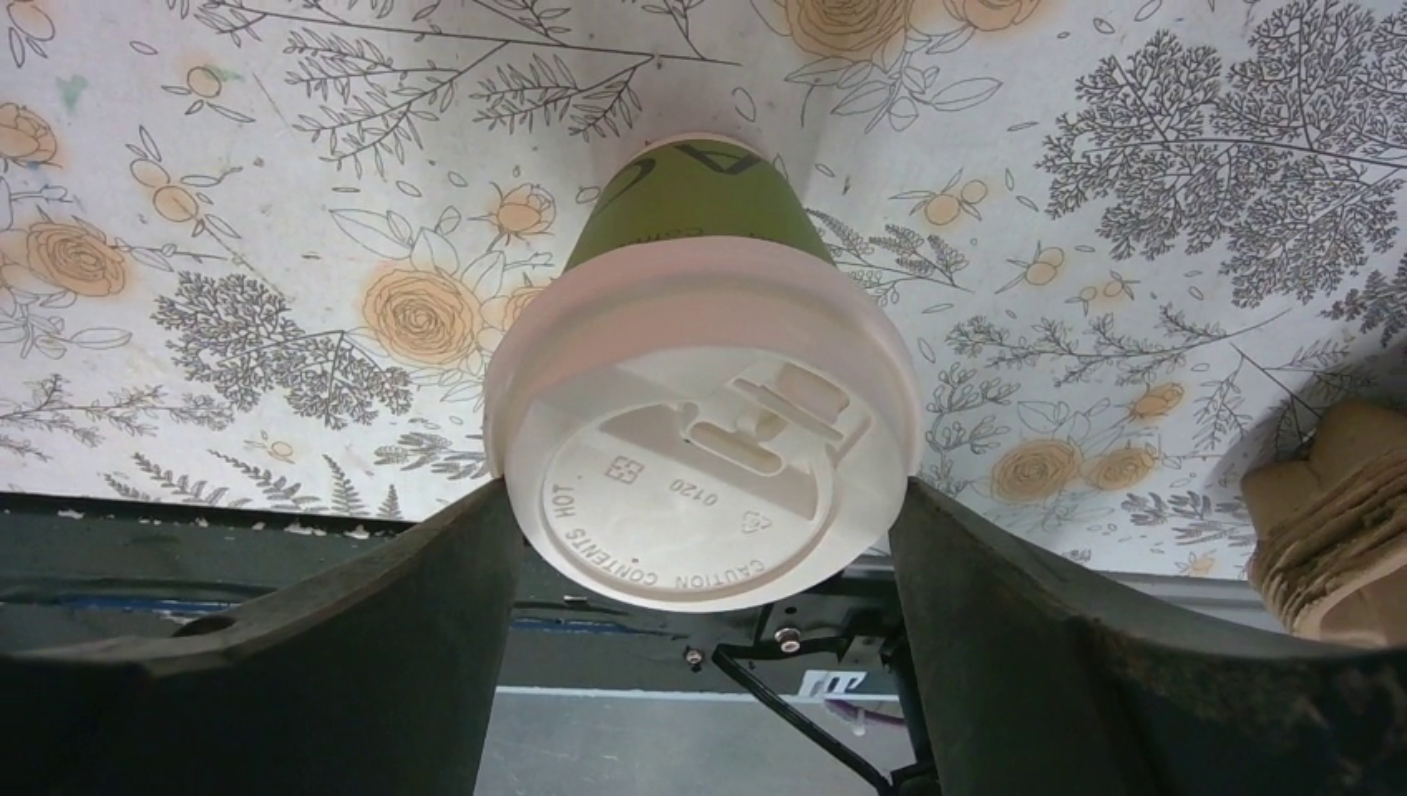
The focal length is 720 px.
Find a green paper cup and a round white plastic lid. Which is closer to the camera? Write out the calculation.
Green paper cup: pixel (696, 189), depth: about 16.8 cm
Round white plastic lid: pixel (701, 388), depth: about 12.4 cm
Comparison: 12.4 < 16.8
Closer: round white plastic lid
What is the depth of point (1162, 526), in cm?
35.1
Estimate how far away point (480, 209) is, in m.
0.225
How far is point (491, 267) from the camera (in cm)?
23.9
